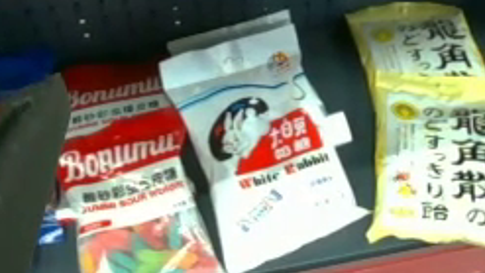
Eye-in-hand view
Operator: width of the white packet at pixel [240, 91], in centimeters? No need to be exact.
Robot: ~12cm
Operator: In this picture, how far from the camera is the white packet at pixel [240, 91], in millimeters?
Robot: ~622mm
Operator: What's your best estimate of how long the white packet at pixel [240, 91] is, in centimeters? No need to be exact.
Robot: ~21cm
